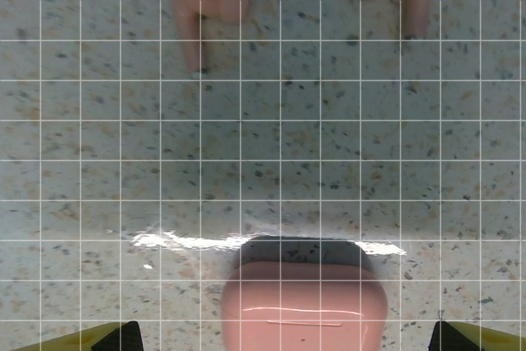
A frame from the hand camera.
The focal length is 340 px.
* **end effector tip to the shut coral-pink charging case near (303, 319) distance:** 2.5 cm.
